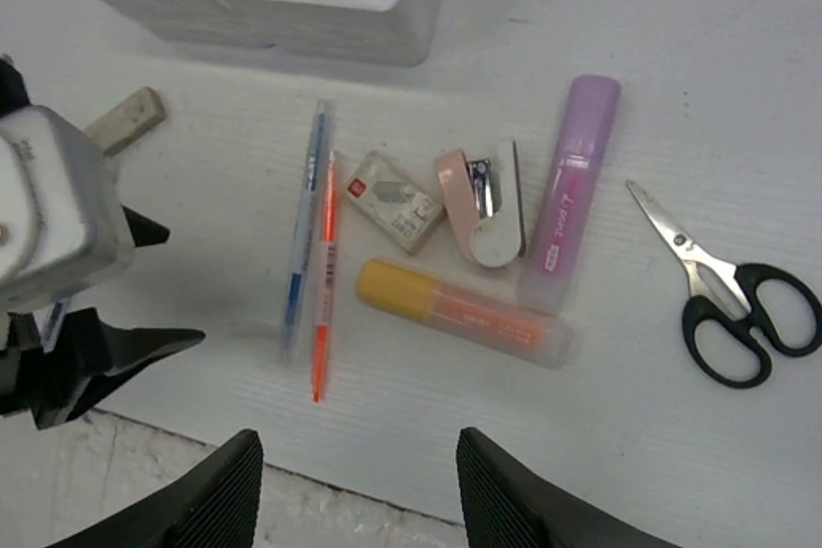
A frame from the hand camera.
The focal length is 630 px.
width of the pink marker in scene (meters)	0.022
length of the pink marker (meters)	0.116
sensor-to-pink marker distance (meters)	0.301
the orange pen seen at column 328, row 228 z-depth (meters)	0.358
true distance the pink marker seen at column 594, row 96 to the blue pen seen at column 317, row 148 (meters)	0.151
